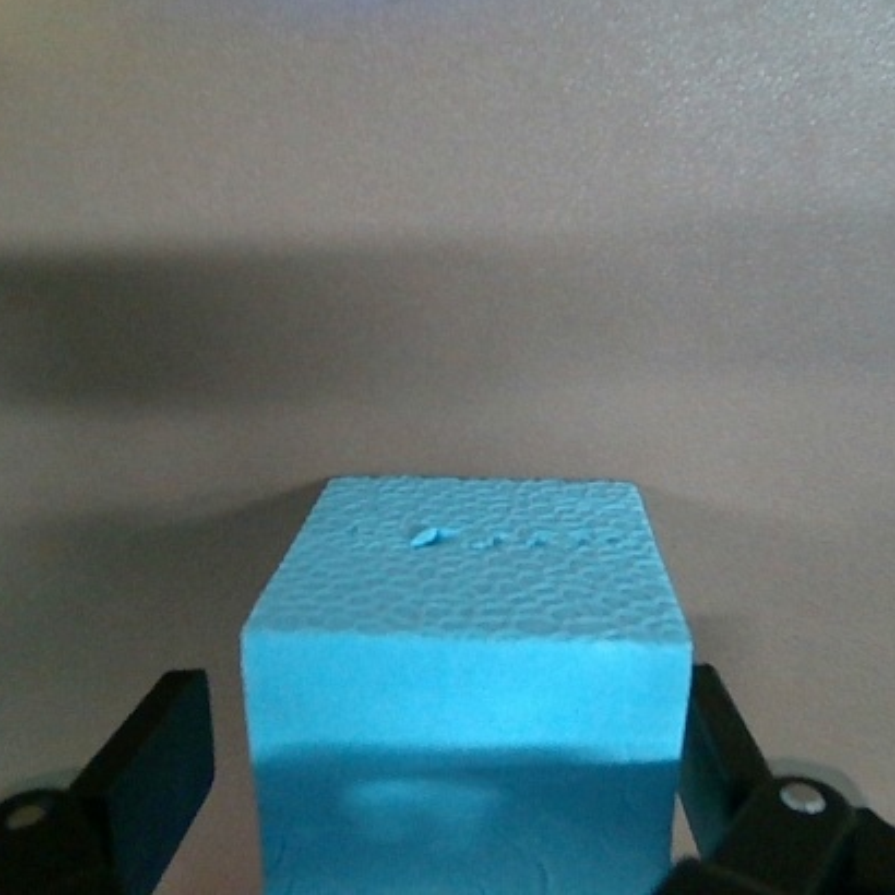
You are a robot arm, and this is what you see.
Vertical end effector aim correction toward the blue block (wrist cam)	Up
